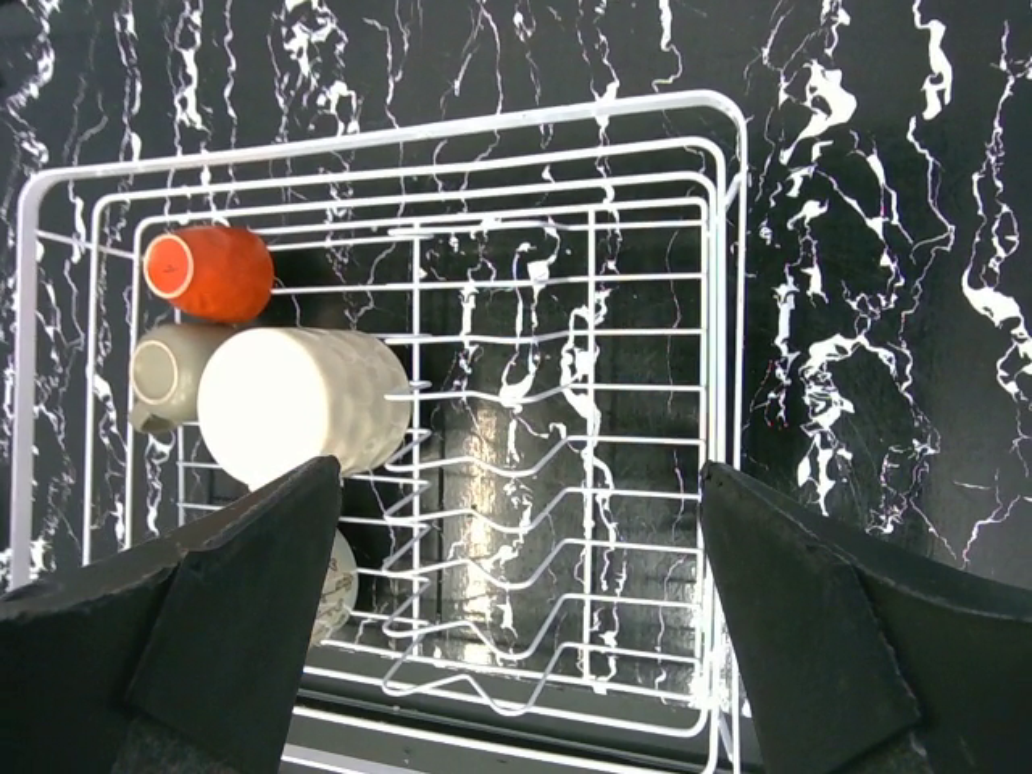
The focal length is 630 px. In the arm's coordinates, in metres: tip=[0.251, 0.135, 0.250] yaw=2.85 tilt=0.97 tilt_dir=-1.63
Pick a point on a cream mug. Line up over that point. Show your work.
Cream mug: at (287, 395)
Spot straight below the gripper: (645, 449)
Error right in the image ≈ -0.161 m
Error up in the image ≈ 0.030 m
Image right, in the arm's axes = (cos(yaw), sin(yaw)) = (cos(2.85), sin(2.85)) = (-0.958, 0.287)
Image up, in the arm's axes = (-sin(yaw), cos(yaw)) = (-0.287, -0.958)
Move = error right * image right + error up * image up = -0.161 * (-0.958, 0.287) + 0.030 * (-0.287, -0.958) = (0.146, -0.075) m
New position = tip + move = (0.251, 0.135) + (0.146, -0.075) = (0.397, 0.060) m
Length of the move = sqrt(0.146^2 + (-0.075)^2) = 0.164 m
Already lined up (within 0.02 m)? 0.164 >= 0.02, so no
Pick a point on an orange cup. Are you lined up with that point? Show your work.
Orange cup: at (210, 270)
Spot straight below the gripper: (645, 449)
Error right in the image ≈ -0.247 m
Error up in the image ≈ 0.110 m
Image right, in the arm's axes = (cos(yaw), sin(yaw)) = (cos(2.85), sin(2.85)) = (-0.958, 0.287)
Image up, in the arm's axes = (-sin(yaw), cos(yaw)) = (-0.287, -0.958)
Move = error right * image right + error up * image up = -0.247 * (-0.958, 0.287) + 0.110 * (-0.287, -0.958) = (0.205, -0.176) m
New position = tip + move = (0.251, 0.135) + (0.205, -0.176) = (0.456, -0.041) m
Length of the move = sqrt(0.205^2 + (-0.176)^2) = 0.270 m
Lined up (within 0.02 m)? 0.270 >= 0.02, so no
